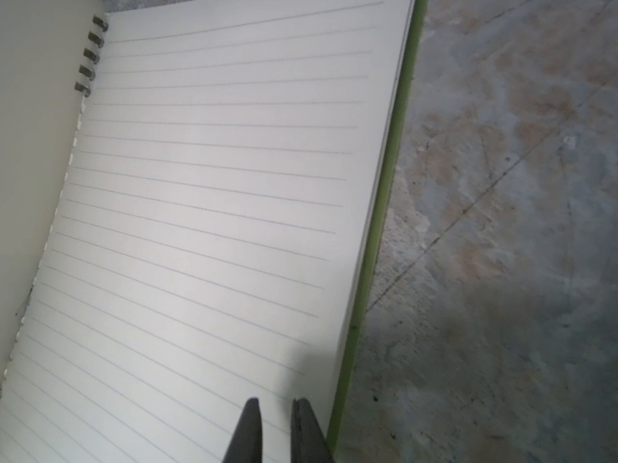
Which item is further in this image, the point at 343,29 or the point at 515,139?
the point at 343,29

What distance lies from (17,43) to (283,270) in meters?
0.146

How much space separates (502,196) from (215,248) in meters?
0.103

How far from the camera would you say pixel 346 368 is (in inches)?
4.46

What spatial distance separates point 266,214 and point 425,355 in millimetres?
72

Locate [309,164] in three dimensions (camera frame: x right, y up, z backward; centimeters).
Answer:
(0.0, 2.4, -12.8)

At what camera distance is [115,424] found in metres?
0.127

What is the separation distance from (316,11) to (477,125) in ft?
0.259

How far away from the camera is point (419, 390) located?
107 millimetres

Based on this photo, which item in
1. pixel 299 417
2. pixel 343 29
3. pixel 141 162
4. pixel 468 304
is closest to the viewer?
pixel 299 417

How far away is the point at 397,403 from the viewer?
0.108 meters

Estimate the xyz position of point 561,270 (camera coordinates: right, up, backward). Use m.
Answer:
(0.071, -0.010, -0.102)

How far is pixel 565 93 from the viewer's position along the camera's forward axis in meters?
0.110

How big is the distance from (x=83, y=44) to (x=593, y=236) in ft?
0.765

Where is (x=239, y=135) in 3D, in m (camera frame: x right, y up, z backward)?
(-0.031, 0.039, -0.141)

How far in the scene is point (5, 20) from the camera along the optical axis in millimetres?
120

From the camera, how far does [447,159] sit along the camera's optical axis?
0.382 feet

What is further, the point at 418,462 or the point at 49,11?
the point at 49,11

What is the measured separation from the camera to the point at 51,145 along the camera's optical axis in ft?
0.510

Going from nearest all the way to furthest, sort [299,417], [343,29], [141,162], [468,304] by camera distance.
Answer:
[299,417] < [468,304] < [343,29] < [141,162]

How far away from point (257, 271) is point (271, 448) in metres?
0.058

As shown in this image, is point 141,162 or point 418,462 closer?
point 418,462

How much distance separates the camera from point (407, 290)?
11.3 cm
